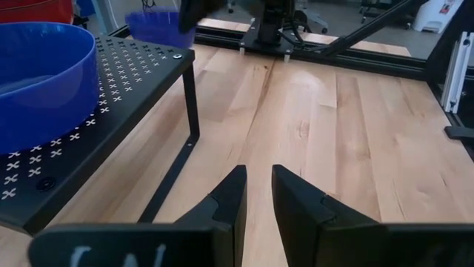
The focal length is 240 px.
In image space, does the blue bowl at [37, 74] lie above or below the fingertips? Above.
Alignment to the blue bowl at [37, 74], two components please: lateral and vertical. 18.9 centimetres to the left, 3.5 centimetres up.
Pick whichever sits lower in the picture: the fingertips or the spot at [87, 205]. The spot at [87, 205].
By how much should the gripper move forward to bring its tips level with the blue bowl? Around 11.9 centimetres.
